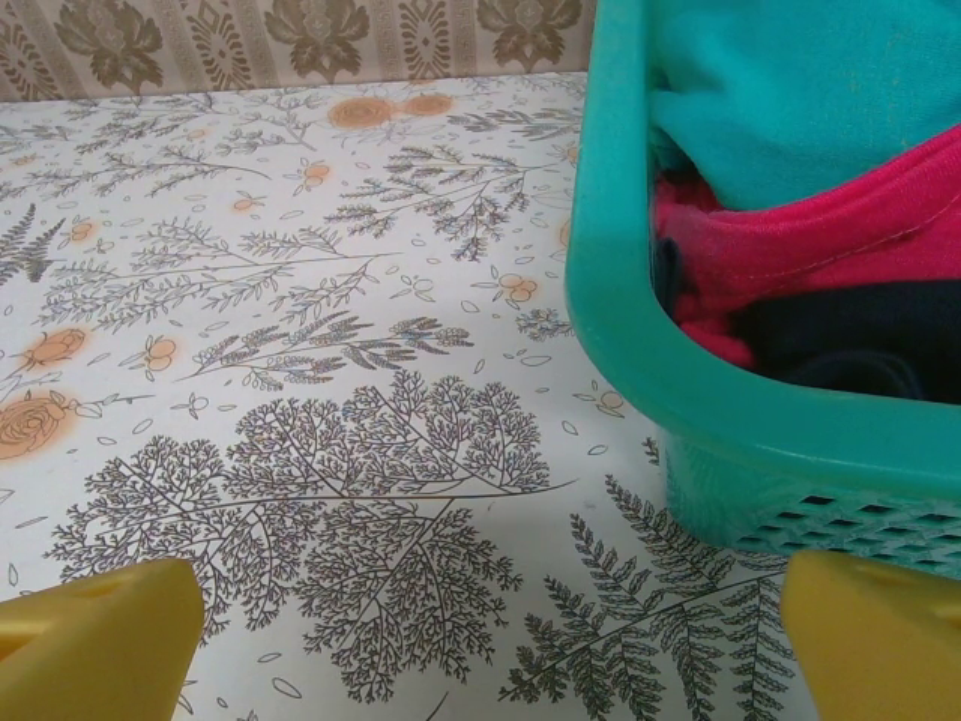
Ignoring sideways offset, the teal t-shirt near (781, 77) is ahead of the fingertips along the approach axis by 0.086 metres.
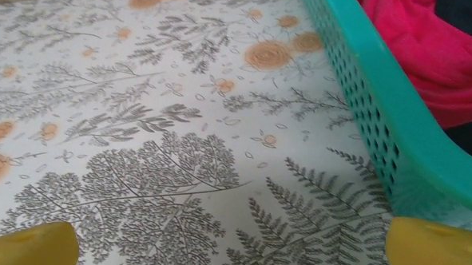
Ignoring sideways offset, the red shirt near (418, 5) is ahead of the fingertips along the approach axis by 0.110 metres.
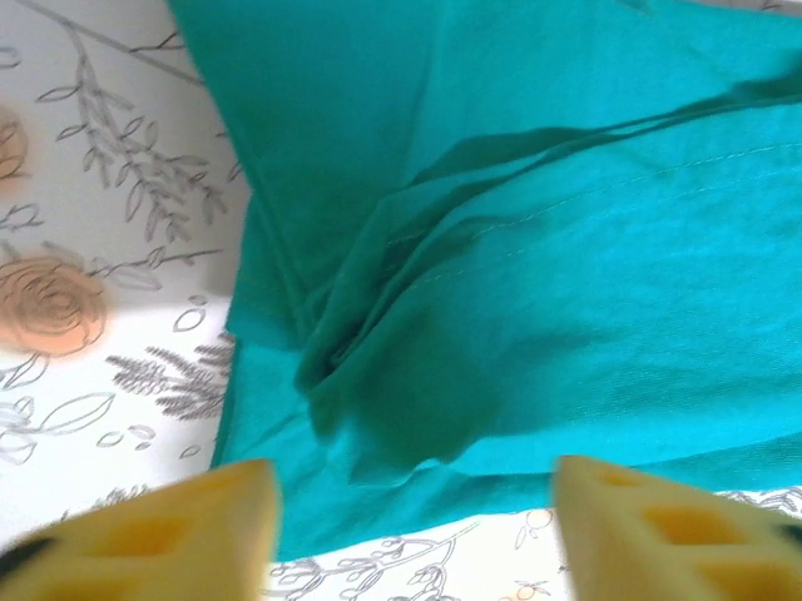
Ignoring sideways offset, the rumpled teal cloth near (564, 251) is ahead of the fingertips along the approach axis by 0.062 metres.
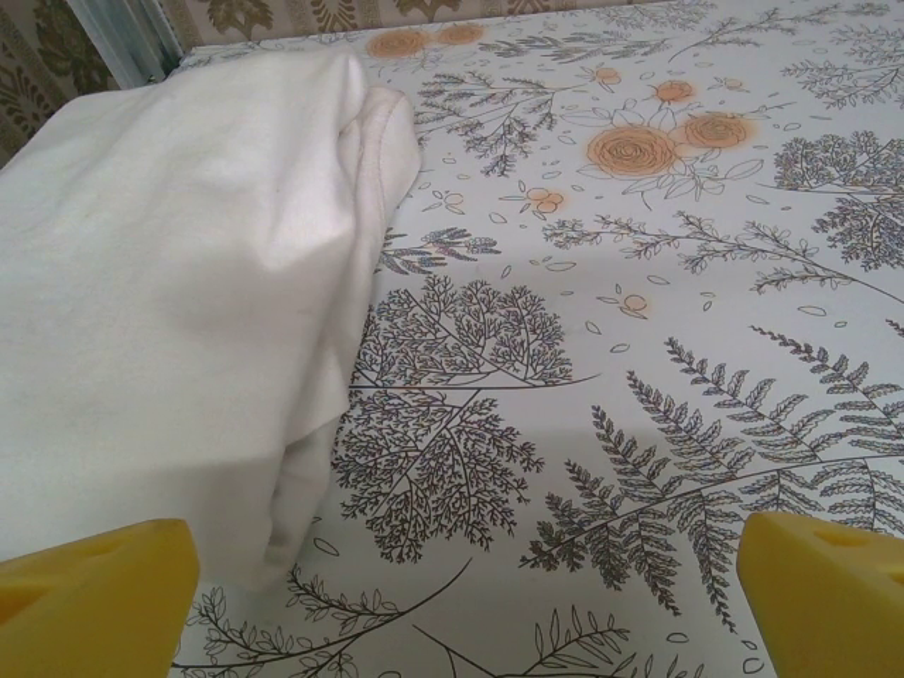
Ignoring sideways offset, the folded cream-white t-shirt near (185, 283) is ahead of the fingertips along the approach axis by 0.091 metres.
